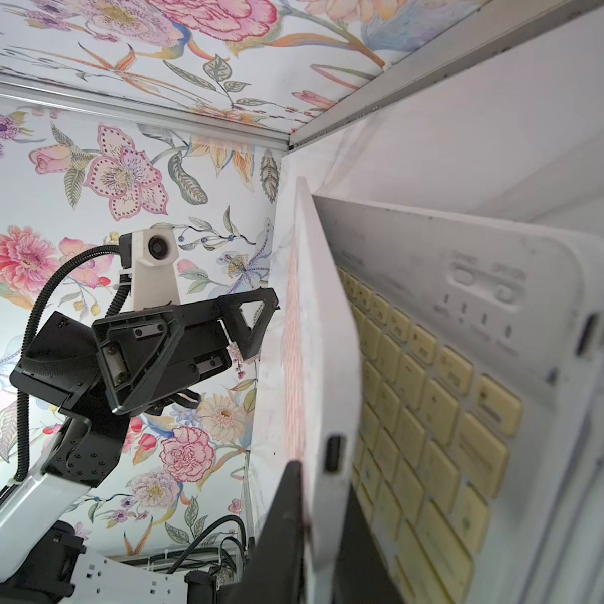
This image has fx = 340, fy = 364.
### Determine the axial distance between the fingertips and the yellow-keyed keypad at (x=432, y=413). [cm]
1.9 cm

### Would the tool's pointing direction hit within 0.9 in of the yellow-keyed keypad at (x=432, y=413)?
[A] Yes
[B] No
B

